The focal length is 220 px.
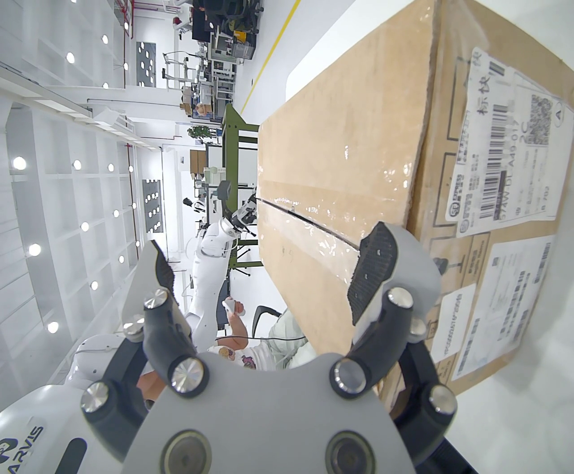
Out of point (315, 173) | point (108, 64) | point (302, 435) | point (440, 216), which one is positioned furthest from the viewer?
point (108, 64)

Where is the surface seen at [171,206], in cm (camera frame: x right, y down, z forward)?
(-308.1, -63.5, 620.8)

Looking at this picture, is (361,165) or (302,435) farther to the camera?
(361,165)

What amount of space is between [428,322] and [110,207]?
7262 millimetres

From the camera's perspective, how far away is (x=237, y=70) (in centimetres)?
447.7

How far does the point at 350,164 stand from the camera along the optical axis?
0.129m

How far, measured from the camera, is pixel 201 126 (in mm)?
5466

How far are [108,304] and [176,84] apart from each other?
19.254ft

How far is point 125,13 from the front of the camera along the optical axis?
4.802 m

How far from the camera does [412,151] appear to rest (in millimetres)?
88

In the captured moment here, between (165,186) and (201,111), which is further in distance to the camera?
(165,186)

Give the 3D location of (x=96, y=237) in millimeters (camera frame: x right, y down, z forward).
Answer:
(-4475, 211, 5150)

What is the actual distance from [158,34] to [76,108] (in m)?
2.804

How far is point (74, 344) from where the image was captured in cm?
427.7

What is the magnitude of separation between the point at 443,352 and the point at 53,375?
630.1cm

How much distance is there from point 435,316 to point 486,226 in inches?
2.17

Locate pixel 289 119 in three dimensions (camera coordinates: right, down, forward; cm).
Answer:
(1.2, -11.3, 22.0)

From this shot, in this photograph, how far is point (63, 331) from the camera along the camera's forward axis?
4.092 metres

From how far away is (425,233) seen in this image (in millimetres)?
93

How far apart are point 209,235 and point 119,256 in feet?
22.463

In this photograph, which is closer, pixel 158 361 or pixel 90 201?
pixel 158 361

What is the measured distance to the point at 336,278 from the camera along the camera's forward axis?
15.5 cm

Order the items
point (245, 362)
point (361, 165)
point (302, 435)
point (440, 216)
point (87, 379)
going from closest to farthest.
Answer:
point (302, 435) < point (440, 216) < point (361, 165) < point (87, 379) < point (245, 362)
